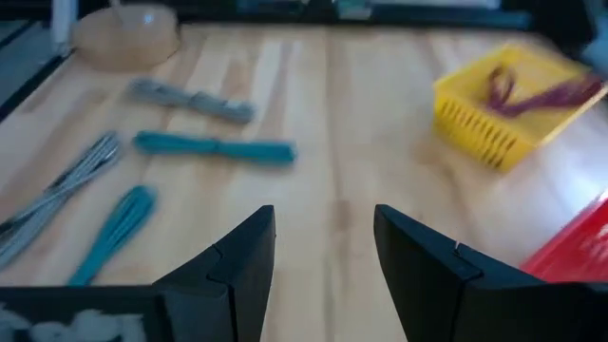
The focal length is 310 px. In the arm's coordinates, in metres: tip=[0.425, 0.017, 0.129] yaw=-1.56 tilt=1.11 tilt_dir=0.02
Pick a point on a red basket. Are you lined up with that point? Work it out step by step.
Red basket: pixel (571, 259)
Going straight down, the gripper lands at: (323, 332)
Gap right in the image: about 0.201 m
Gap up in the image: about 0.053 m
Image right, in the arm's axes = (cos(yaw), sin(yaw)) = (cos(-1.56), sin(-1.56)) = (0.011, -1.000)
Image up, in the arm's axes = (-sin(yaw), cos(yaw)) = (1.000, 0.011)
Move = gap right * image right + gap up * image up = 0.201 * (0.011, -1.000) + 0.053 * (1.000, 0.011) = (0.055, -0.200) m
New position = tip + move = (0.425, 0.017) + (0.055, -0.200) = (0.480, -0.183) m
Distance to move = sqrt(0.055^2 + (-0.200)^2) = 0.207 m
Lined up (within 0.02 m)? 0.207 >= 0.02, so no
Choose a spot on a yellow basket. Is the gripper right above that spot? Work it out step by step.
Yellow basket: pixel (499, 138)
Going straight down, the gripper lands at: (323, 332)
Gap right in the image: about 0.169 m
Gap up in the image: about 0.153 m
Image right, in the arm's axes = (cos(yaw), sin(yaw)) = (cos(-1.56), sin(-1.56)) = (0.011, -1.000)
Image up, in the arm's axes = (-sin(yaw), cos(yaw)) = (1.000, 0.011)
Move = gap right * image right + gap up * image up = 0.169 * (0.011, -1.000) + 0.153 * (1.000, 0.011) = (0.155, -0.167) m
New position = tip + move = (0.425, 0.017) + (0.155, -0.167) = (0.580, -0.150) m
Distance to move = sqrt(0.155^2 + (-0.167)^2) = 0.228 m
Lined up (within 0.02 m)? 0.228 >= 0.02, so no
